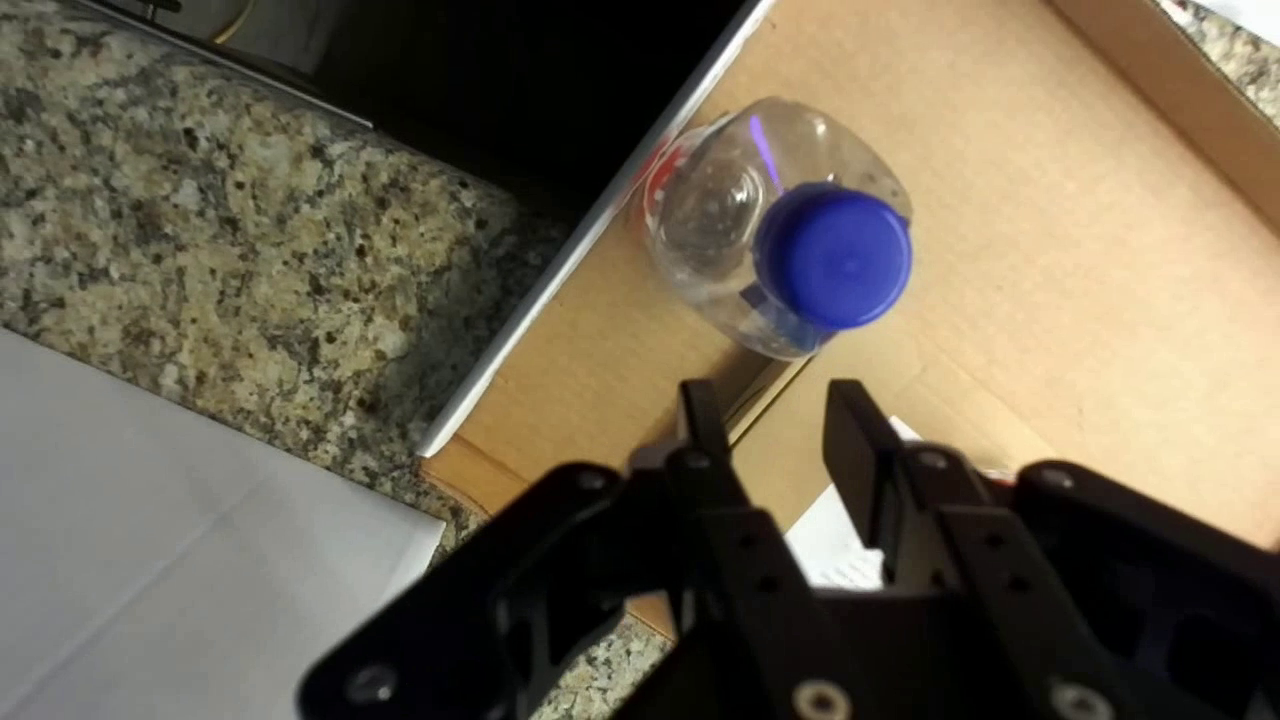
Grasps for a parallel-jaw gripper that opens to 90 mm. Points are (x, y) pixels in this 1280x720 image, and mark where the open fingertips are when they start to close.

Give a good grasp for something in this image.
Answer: [[656, 282], [911, 164]]

